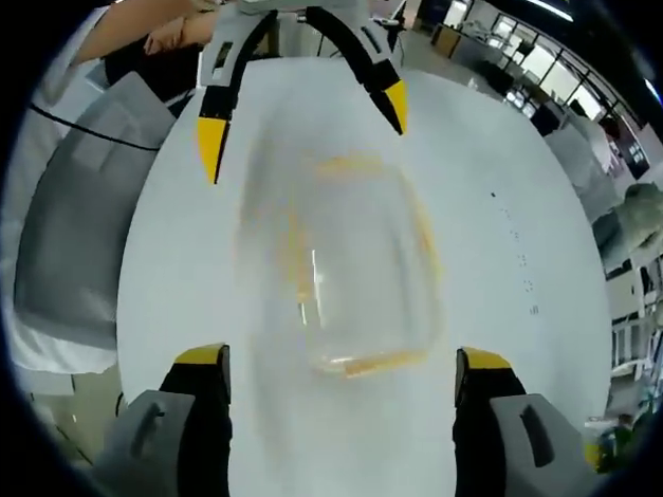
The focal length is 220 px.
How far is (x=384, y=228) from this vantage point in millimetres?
261

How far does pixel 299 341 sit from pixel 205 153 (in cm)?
18.3

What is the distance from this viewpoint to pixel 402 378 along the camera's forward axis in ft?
0.648

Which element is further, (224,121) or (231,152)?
(231,152)

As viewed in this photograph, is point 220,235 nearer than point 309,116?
Yes

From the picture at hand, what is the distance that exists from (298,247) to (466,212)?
24.7 centimetres

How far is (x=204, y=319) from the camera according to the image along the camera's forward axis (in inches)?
7.96

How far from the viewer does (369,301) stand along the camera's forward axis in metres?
0.227

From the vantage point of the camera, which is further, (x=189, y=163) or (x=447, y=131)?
(x=447, y=131)

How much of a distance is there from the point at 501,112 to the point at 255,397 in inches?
38.21

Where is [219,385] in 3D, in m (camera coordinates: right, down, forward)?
(-0.044, 0.053, 0.068)

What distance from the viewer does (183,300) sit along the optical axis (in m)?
0.206

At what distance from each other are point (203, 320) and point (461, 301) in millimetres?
296

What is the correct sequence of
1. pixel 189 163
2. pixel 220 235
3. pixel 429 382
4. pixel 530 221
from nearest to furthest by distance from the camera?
1. pixel 429 382
2. pixel 220 235
3. pixel 189 163
4. pixel 530 221

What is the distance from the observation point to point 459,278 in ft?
0.807

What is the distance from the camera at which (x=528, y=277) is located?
10.19 inches

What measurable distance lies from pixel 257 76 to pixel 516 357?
2.437 feet

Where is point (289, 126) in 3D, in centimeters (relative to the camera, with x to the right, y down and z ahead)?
(-6.9, -19.7, 32.0)

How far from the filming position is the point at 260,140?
30.3 centimetres

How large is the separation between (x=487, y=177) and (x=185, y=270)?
0.500m

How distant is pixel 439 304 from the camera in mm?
231

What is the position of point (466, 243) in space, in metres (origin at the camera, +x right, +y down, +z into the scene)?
(0.184, -0.007, 0.267)

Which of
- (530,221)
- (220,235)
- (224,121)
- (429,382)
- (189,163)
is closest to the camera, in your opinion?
(224,121)
